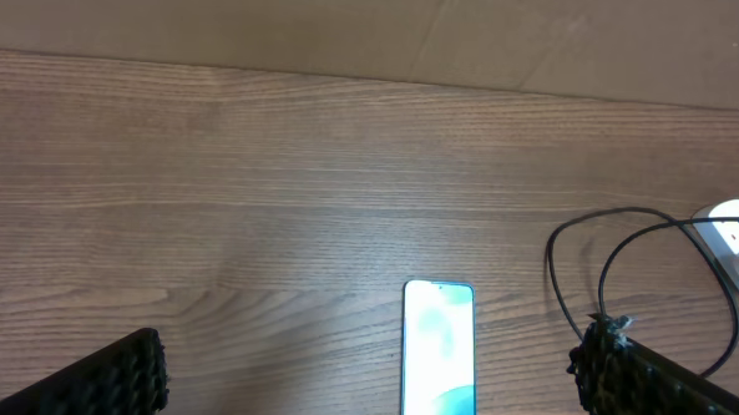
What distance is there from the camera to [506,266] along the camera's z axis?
1.512 ft

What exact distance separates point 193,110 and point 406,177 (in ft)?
0.83

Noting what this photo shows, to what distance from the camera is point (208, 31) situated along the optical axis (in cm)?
41.4

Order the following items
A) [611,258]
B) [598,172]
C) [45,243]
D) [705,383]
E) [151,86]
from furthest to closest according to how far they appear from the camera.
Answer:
[598,172]
[611,258]
[151,86]
[45,243]
[705,383]

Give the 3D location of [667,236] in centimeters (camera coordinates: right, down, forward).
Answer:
(37.0, 3.5, 50.7)

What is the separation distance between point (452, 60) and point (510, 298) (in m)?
0.28

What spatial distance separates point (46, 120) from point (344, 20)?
1.087 feet

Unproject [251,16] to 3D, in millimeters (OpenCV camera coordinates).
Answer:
(-117, -189, 397)

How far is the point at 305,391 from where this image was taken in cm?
39.1

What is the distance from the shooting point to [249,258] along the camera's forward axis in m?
0.41

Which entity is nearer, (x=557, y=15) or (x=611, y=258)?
(x=557, y=15)

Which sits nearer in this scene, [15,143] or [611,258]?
[15,143]

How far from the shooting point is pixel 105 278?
0.39 meters

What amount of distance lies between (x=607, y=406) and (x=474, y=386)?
360mm

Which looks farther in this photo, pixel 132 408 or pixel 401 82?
pixel 401 82

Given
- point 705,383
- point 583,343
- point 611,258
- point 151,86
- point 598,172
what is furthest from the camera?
point 598,172

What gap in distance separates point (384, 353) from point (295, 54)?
1.104 ft

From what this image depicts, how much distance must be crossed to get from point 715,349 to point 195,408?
0.58 meters

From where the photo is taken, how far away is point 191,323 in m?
0.39

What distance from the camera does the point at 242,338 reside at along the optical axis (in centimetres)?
39.4

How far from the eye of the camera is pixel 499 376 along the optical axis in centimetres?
42.7

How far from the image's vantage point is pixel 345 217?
1.459 feet

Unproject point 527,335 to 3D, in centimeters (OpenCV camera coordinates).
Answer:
(17.2, 14.0, 44.3)
